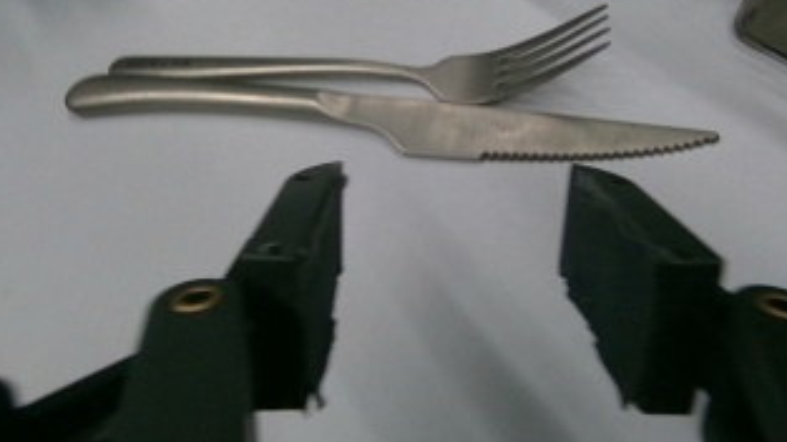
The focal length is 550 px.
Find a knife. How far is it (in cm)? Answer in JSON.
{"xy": [441, 131], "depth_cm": 18.0}
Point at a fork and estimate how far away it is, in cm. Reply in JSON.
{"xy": [478, 79], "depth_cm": 18.9}
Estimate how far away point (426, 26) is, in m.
0.212
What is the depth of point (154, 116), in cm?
20.8
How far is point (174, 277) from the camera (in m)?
0.165
